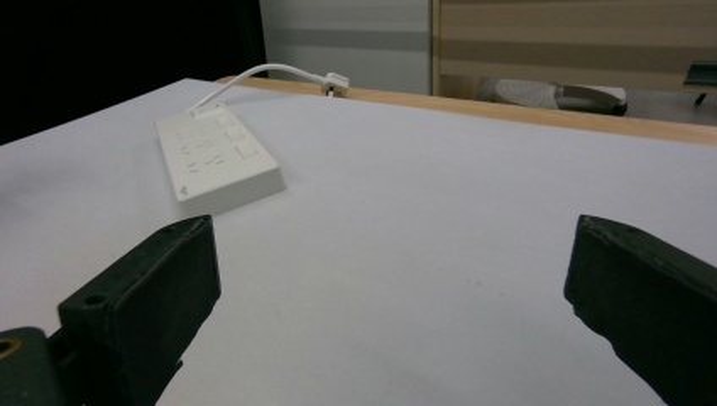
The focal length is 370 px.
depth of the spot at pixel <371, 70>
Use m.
Maybe 1.650 metres.
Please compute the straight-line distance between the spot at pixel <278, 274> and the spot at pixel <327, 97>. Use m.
0.334 metres or so.
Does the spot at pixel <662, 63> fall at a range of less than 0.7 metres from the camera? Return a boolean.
False
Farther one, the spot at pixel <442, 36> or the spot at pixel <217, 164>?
The spot at pixel <442, 36> sits farther back.
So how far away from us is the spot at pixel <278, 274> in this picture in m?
It's 0.241 metres away.
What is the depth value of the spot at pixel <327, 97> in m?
I'd say 0.512 metres.
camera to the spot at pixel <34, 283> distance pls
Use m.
0.258 metres, roughly.
